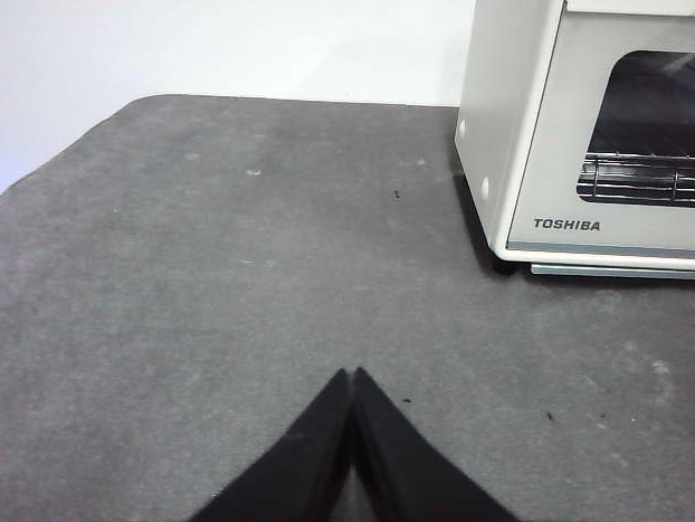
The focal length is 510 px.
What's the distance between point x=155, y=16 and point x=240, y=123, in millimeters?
About 183 millimeters, straight-line.
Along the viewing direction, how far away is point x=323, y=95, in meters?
Roughly 0.702 meters.
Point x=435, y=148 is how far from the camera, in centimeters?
The depth is 57.2 centimeters.
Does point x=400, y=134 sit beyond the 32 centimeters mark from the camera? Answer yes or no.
Yes.
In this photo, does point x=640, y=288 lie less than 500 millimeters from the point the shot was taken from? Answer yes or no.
Yes.
